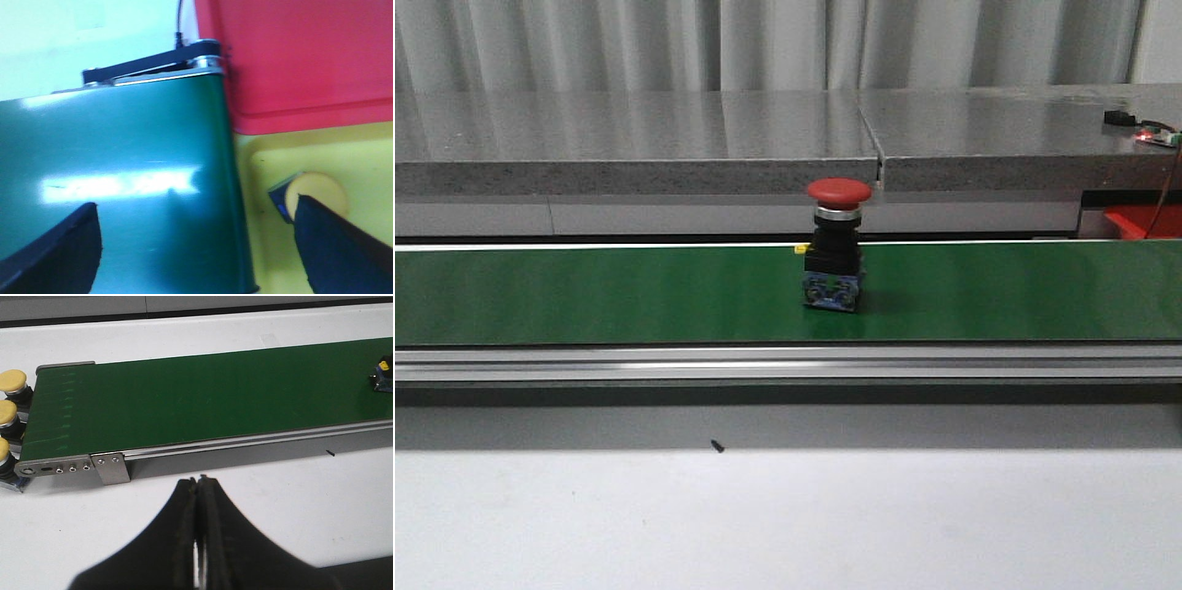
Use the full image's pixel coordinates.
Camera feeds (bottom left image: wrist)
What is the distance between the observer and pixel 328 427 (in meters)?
0.370

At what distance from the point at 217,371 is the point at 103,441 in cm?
18.1

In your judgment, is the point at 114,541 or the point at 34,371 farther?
the point at 34,371

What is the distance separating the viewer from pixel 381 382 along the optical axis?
15.83 inches

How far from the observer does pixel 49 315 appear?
58.3cm

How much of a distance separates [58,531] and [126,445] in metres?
0.129

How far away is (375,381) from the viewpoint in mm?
415

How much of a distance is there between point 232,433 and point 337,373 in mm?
188

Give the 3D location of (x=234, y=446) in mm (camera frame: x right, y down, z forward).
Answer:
(45, 19, 365)

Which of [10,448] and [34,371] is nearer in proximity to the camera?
[10,448]

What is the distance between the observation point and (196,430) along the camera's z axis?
14.19 inches

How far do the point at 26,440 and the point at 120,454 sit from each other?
0.108 metres

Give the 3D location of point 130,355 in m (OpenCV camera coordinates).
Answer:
(-0.120, -0.134, 0.542)

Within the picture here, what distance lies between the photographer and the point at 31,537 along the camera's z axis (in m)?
0.351

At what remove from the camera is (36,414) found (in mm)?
370

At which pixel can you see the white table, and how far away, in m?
[276, 504], 0.382 m

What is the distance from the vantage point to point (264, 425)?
367 millimetres

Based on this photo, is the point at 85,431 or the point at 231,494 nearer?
the point at 85,431
